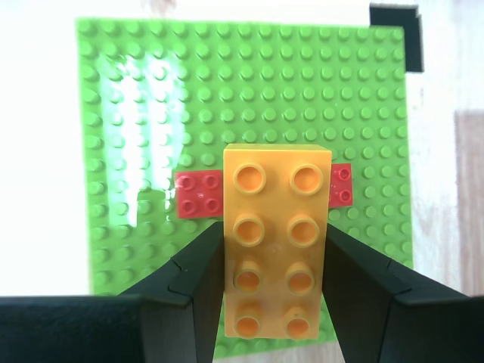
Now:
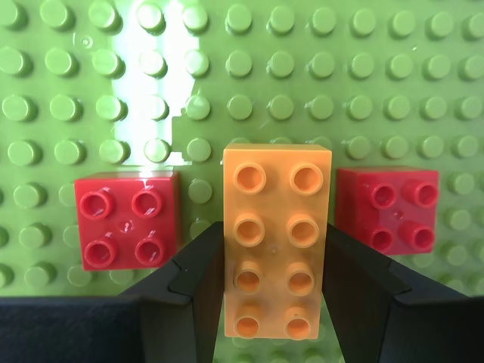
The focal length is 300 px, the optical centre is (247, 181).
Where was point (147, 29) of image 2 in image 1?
[203, 100]
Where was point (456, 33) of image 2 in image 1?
[354, 97]
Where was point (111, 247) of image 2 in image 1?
[193, 204]
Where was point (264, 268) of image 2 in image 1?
moved
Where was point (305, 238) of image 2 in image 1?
moved
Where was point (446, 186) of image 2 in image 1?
[360, 174]
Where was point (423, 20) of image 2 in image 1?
[337, 91]
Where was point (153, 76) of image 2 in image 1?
[207, 122]
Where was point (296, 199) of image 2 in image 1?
moved
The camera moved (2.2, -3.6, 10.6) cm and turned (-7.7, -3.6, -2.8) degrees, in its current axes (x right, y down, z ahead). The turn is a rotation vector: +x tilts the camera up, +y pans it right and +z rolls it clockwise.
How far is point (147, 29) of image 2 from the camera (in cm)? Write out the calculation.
In image 1: (203, 100)
Lens distortion: small
Without the rotation = (203, 100) rotated by (7.7, 3.6, 2.8) degrees = (226, 54)
Disparity in x = 226 - 147 = 79 px
Pixels from centre = 226 - 247 = -21 px
Depth = (focal length * move right - pixels from centre * move ahead) / disparity = (300 * 2.2 - (-21) * 10.6) / 79 = (660 - (-222.6)) / 79 = 882.6 / 79 = 11.2 cm
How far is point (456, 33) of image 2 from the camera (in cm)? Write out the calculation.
In image 1: (354, 97)
Lens distortion: small
Without the rotation = (354, 97) rotated by (7.7, 3.6, 2.8) degrees = (387, 55)
Disparity in x = 387 - 456 = -69 px
Pixels from centre = 387 - 247 = 140 px
Depth = (focal length * move right - pixels from centre * move ahead) / disparity = (300 * 2.2 - 140 * 10.6) / (-69) = (660 - 1484) / (-69) = -824 / (-69) = 11.9 cm
